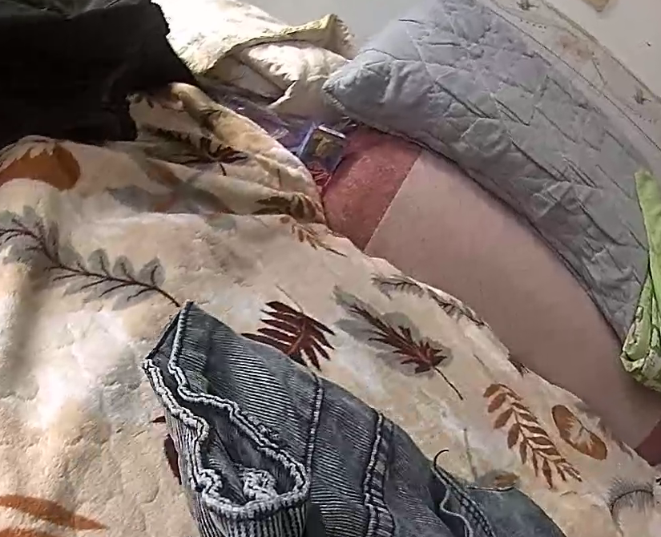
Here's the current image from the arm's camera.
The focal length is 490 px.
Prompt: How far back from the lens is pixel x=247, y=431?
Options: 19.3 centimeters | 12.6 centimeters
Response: 12.6 centimeters

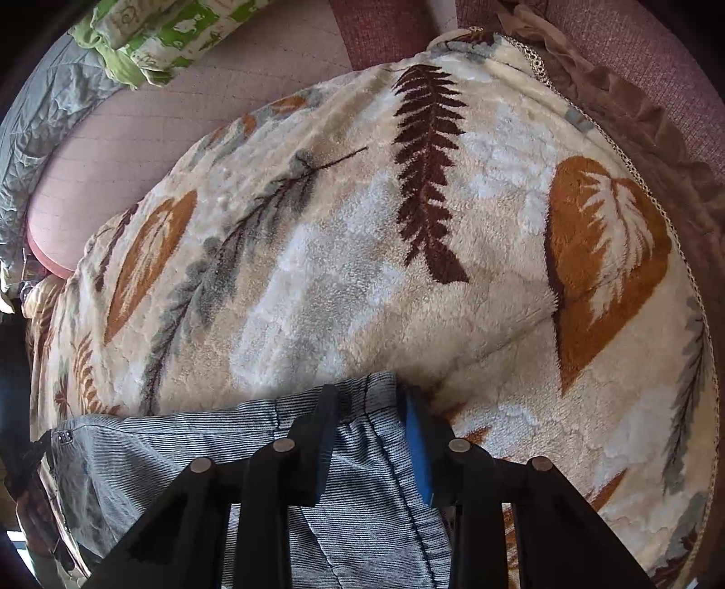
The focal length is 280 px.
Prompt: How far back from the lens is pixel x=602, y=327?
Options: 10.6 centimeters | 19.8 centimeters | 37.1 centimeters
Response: 10.6 centimeters

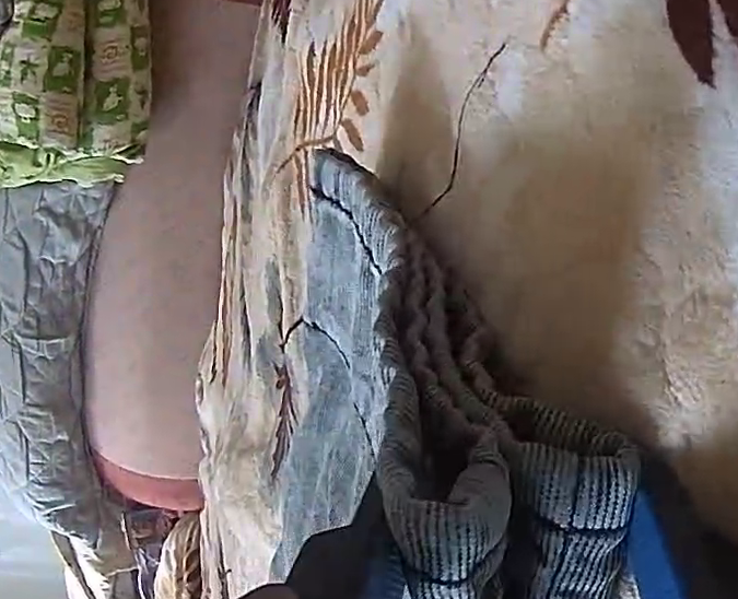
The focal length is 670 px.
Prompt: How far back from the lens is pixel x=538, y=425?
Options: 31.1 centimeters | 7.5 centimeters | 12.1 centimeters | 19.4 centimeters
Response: 12.1 centimeters

